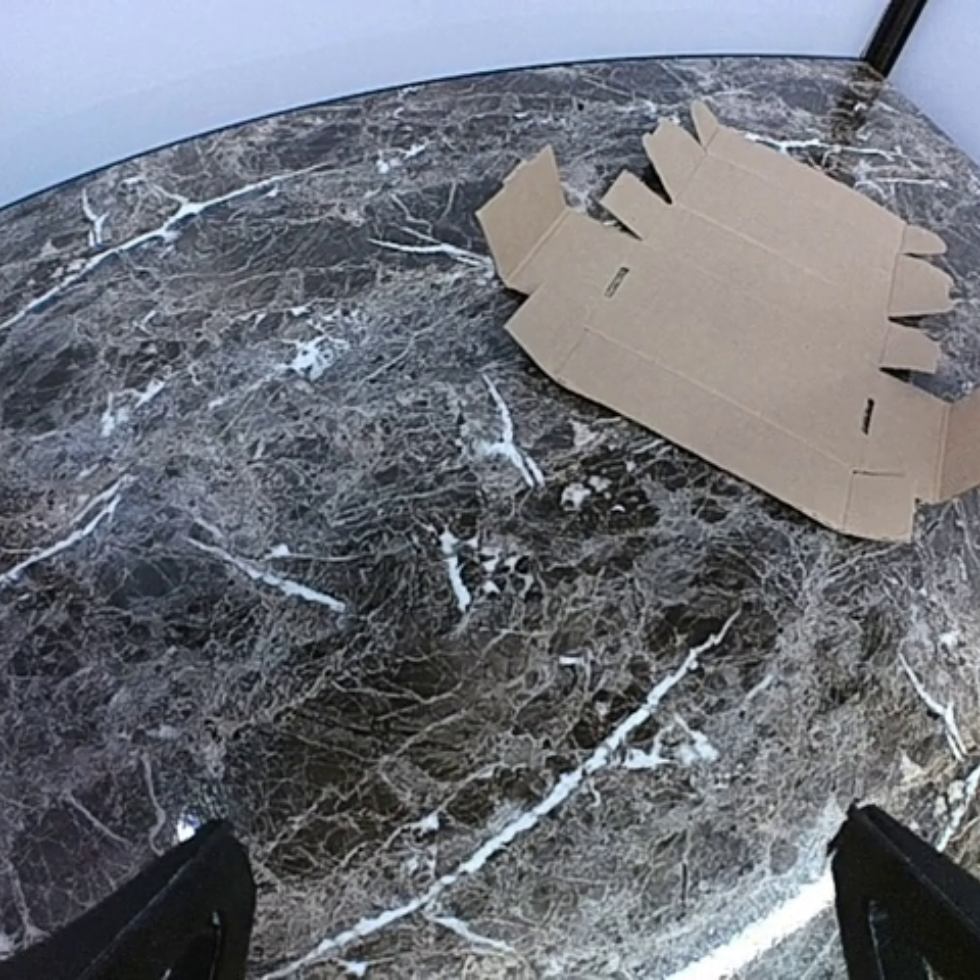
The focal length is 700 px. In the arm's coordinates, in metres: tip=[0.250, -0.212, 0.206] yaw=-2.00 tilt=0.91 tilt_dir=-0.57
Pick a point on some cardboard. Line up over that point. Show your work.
Cardboard: at (721, 317)
Where the gripper would land: (465, 844)
Offset right in the image ≈ 0.149 m
Offset up in the image ≈ 0.292 m
Image right, in the arm's axes = (cos(yaw), sin(yaw)) = (cos(-2.00), sin(-2.00)) = (-0.416, -0.909)
Image up, in the arm's axes = (-sin(yaw), cos(yaw)) = (0.909, -0.416)
Move = offset right × image right + offset up × image up = 0.149 × (-0.416, -0.909) + 0.292 × (0.909, -0.416) = (0.203, -0.257) m
Goal = tip + move = (0.250, -0.212) + (0.203, -0.257) = (0.453, -0.469) m
Distance to move = √(0.203² + (-0.257)²) = 0.328 m
Lined up already (within 0.02 m)? 0.328 ≥ 0.02, so no
